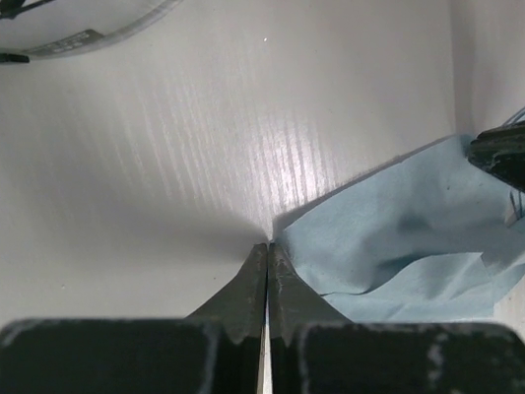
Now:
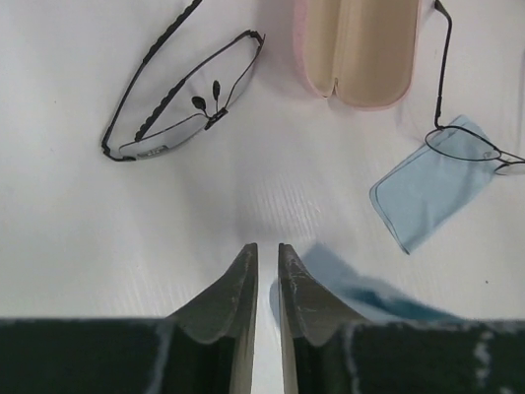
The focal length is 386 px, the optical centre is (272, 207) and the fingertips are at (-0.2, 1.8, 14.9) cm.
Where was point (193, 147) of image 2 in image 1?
[163, 34]
